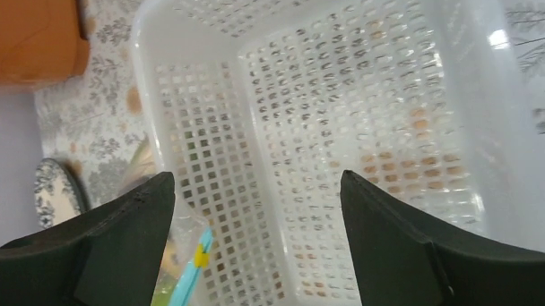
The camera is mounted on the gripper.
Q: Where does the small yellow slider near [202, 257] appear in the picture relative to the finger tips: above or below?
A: below
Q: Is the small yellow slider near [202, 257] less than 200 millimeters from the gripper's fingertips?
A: yes
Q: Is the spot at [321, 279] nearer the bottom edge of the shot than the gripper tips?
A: yes
